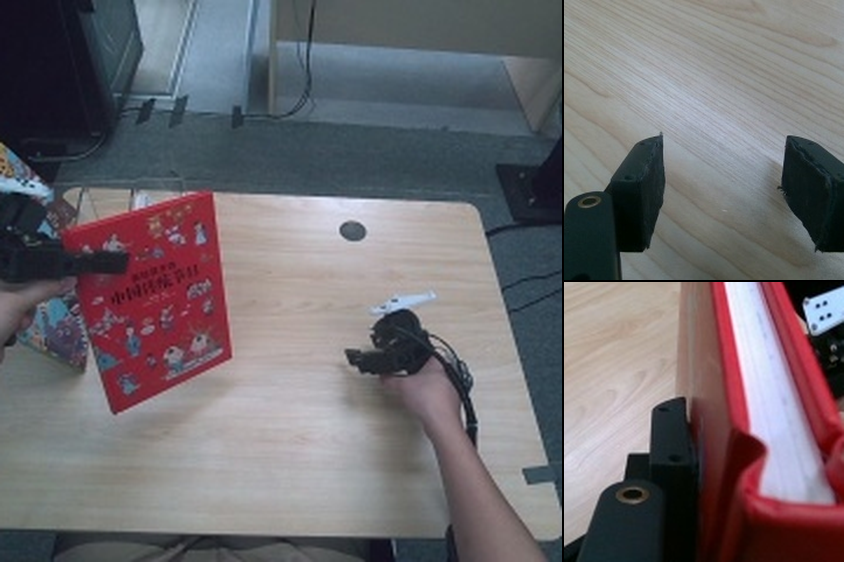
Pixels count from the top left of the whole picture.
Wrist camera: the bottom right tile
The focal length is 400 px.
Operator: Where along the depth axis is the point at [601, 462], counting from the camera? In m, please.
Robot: 0.369 m
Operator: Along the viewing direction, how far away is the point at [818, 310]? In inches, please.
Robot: 16.1 in
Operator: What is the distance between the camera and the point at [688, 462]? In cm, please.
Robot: 8.7 cm
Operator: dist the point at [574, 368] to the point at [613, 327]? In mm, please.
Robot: 85 mm
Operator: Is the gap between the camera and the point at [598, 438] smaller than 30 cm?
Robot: Nope
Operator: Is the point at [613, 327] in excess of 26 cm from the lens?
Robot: Yep
